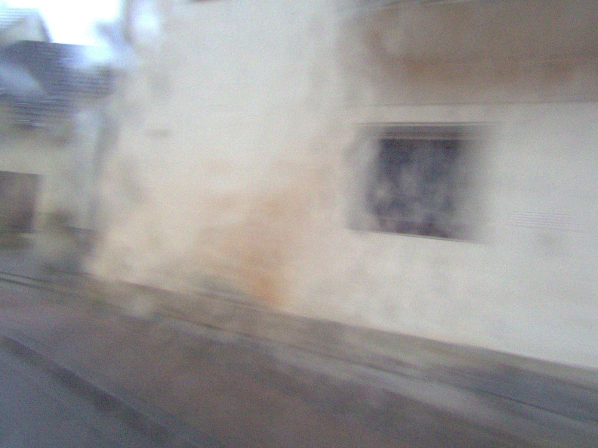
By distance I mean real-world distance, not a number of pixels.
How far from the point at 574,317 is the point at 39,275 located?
25.8ft

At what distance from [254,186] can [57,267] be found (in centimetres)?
390

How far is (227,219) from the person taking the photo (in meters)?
4.84

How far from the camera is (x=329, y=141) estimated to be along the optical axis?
173 inches

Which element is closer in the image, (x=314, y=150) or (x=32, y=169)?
(x=314, y=150)

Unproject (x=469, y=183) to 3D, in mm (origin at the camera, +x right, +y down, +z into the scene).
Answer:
(1909, -433, 4039)

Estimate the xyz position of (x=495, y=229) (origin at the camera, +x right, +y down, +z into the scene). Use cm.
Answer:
(201, 5, 366)

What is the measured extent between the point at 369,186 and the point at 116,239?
3743mm

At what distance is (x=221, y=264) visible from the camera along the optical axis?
485 cm

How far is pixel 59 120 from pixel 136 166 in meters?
8.21

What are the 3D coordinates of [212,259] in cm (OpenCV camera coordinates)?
(-113, 45, 492)

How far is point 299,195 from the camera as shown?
449 cm

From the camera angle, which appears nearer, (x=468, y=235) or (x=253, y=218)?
(x=468, y=235)

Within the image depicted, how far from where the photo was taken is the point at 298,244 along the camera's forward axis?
4.45m

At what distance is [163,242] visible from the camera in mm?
5210

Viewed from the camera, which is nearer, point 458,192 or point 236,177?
point 458,192

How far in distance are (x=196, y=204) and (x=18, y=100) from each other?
36.9 feet

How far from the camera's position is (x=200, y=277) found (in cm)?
489

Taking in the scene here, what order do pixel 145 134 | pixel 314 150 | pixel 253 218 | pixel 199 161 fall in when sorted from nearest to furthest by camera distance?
pixel 314 150, pixel 253 218, pixel 199 161, pixel 145 134

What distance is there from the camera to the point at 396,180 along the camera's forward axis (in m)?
4.40

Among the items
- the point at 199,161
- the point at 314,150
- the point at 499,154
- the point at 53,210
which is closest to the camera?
the point at 499,154

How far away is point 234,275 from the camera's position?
475 centimetres

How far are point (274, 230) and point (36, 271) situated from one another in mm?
5400
